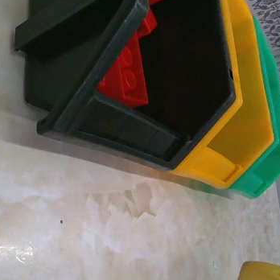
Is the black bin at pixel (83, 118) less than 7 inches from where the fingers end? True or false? True.
